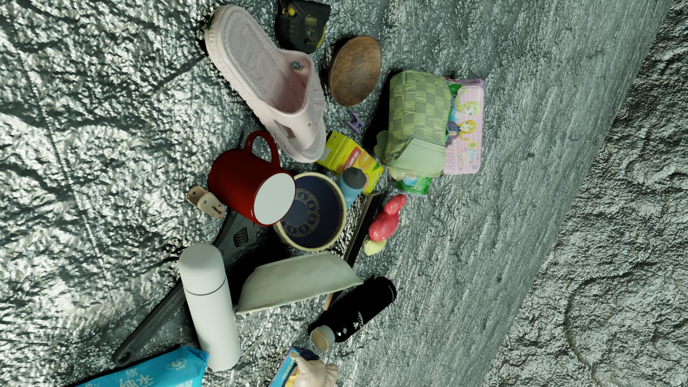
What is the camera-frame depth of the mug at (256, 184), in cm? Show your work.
Edges: (225, 151), (276, 223)
True size parallel to the image plane: about 10.9 cm
Size in the image = sqrt((276 - 225)^2 + (223 - 151)^2) = 88 px
Focal length: about 490 px
Depth = focal length * true size / size in the image = 490 * 10.9 / 88 = 60.7 cm
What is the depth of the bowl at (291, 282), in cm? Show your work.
Edges: (235, 311), (361, 280)
True size parallel to the image plane: about 18.9 cm
Size in the image = sqrt((361 - 235)^2 + (311 - 280)^2) = 130 px
Depth = focal length * true size / size in the image = 490 * 18.9 / 130 = 71.2 cm
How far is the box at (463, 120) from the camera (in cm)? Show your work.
Edges: (466, 79), (463, 174)
True size parallel to the image plane: about 20.1 cm
Size in the image = sqrt((466 - 463)^2 + (174 - 79)^2) = 95 px
Depth = focal length * true size / size in the image = 490 * 20.1 / 95 = 103.7 cm
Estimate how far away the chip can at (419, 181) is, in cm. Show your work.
Edges: (461, 84), (404, 191)
True size parallel to the image plane: about 22.8 cm
Size in the image = sqrt((461 - 404)^2 + (191 - 84)^2) = 121 px
Depth = focal length * true size / size in the image = 490 * 22.8 / 121 = 92.3 cm
